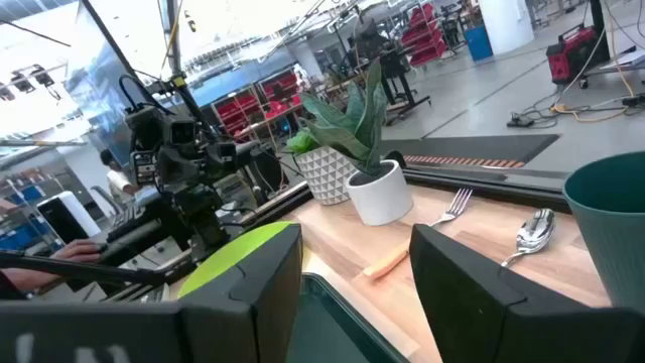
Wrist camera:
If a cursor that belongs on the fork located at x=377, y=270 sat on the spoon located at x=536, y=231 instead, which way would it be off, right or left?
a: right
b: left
a
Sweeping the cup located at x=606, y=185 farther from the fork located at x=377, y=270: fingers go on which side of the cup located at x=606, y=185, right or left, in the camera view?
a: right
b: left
b
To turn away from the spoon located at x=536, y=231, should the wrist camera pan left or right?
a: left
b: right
a
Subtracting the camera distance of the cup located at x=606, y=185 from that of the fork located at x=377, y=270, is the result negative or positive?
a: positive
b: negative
a
